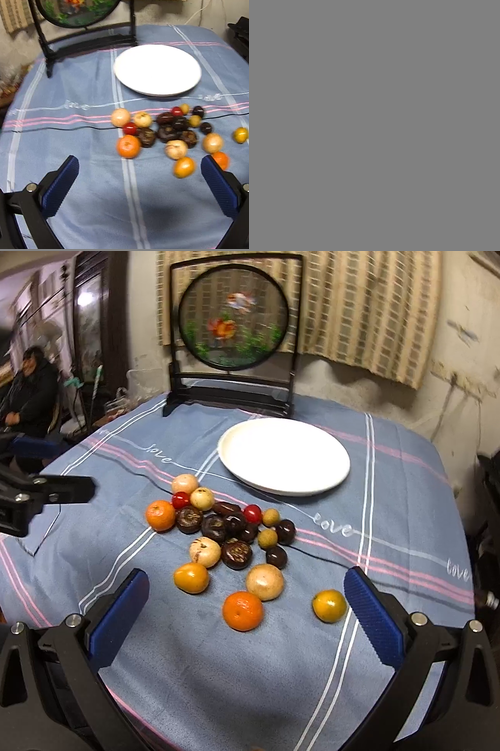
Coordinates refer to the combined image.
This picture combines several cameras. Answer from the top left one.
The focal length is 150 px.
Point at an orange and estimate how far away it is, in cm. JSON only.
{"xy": [128, 146], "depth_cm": 27.7}
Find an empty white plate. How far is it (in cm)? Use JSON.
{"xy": [158, 72], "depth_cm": 44.8}
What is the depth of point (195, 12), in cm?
99.6
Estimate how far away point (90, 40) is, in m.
0.492
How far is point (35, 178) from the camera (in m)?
0.250
